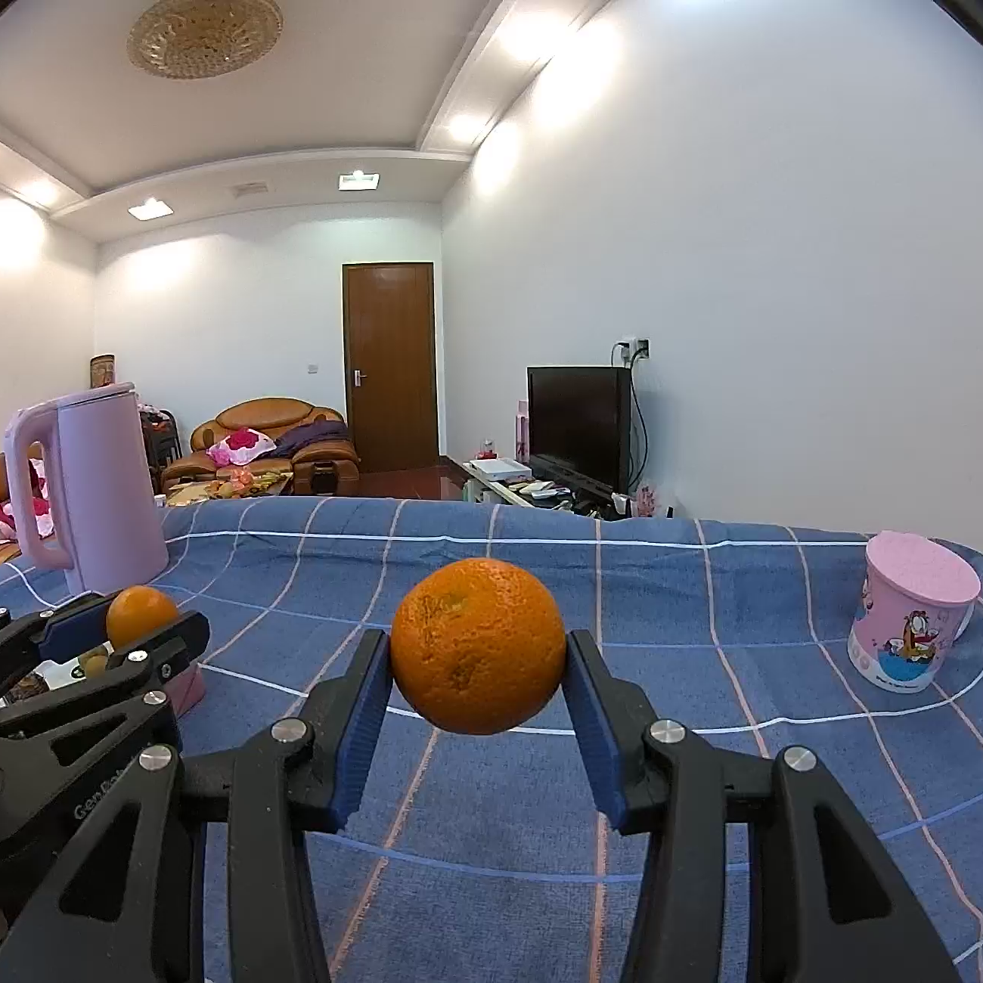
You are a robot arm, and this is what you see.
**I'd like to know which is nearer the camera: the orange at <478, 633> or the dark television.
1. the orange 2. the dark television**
1

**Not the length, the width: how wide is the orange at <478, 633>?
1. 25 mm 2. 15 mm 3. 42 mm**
3

